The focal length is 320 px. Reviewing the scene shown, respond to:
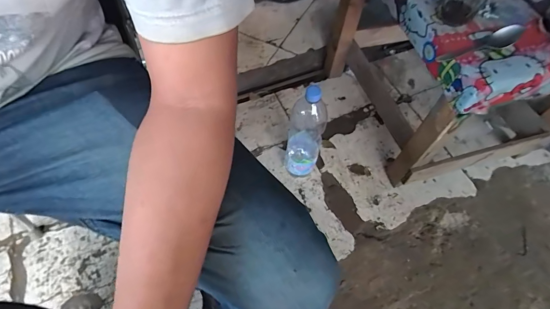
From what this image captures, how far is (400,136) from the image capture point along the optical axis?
87.3cm

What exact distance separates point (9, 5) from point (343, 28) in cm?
84.2

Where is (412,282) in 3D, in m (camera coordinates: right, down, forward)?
(0.353, 0.329, 0.830)

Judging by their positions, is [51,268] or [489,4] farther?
[51,268]

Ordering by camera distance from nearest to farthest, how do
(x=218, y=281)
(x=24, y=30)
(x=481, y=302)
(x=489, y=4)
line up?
(x=24, y=30), (x=218, y=281), (x=489, y=4), (x=481, y=302)

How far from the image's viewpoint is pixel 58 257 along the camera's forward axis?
0.783 metres

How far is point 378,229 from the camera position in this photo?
0.863 meters

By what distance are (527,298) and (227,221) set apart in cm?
98.3

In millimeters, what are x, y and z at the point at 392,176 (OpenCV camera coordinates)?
(333, 62, 912)

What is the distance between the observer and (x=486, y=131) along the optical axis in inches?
43.44

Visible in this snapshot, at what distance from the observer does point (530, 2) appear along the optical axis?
0.606 metres

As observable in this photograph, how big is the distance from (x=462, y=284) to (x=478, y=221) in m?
0.191

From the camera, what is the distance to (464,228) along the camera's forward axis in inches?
36.49

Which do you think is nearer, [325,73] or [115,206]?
[115,206]

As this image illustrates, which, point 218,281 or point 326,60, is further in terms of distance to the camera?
point 326,60

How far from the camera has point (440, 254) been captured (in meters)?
0.885

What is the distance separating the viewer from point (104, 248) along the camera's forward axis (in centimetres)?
79.5

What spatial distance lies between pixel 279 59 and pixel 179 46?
83.3cm

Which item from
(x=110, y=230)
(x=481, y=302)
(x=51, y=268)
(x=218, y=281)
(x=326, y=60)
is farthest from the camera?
(x=326, y=60)

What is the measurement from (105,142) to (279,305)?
230 millimetres

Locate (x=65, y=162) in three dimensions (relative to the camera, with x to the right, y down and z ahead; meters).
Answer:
(-0.207, 0.008, 0.318)

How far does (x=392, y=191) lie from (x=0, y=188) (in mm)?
864

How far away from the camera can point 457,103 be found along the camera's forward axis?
1.885 ft
